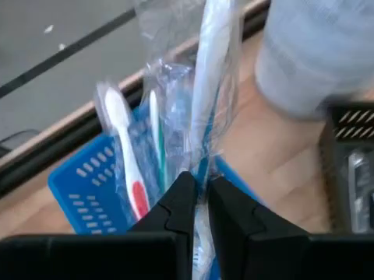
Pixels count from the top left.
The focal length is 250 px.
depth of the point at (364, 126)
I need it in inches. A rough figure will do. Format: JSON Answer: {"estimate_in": 8}
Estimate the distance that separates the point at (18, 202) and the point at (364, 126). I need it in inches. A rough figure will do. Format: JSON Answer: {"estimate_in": 13}
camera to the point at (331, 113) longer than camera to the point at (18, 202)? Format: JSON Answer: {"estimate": false}
